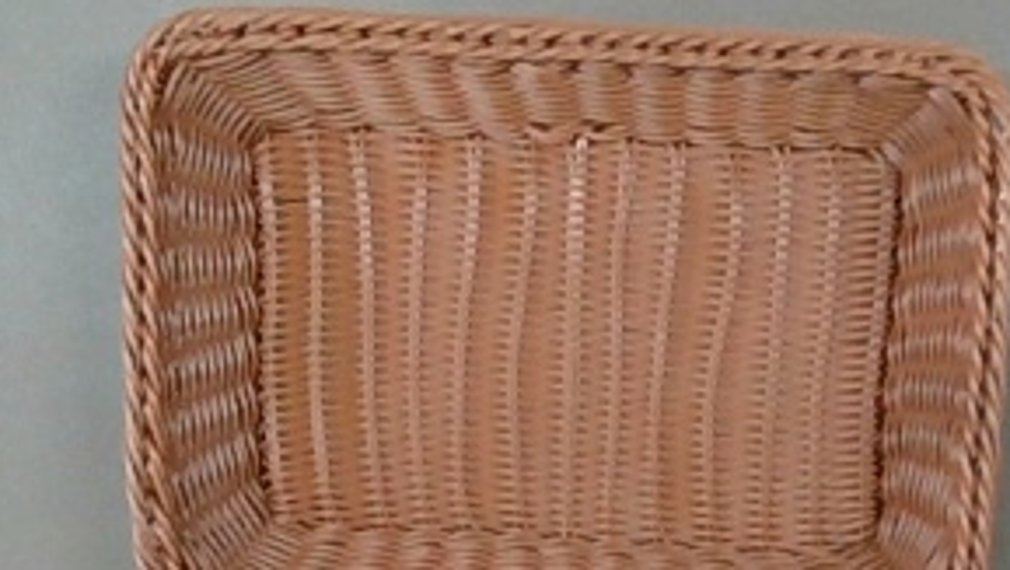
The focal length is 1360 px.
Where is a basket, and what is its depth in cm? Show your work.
Location: (553, 333)
Opposite edges: (127, 317), (1003, 358)
Span in the image = √((1003 - 127)² + (358 - 317)²) = 877 px
True span ≈ 34.5 cm
Depth = focal length · true span / span in the image = 1360 · 34.5 / 877 = 53.5 cm
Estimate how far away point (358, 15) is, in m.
0.52
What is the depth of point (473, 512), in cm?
60.3
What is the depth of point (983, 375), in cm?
53.0
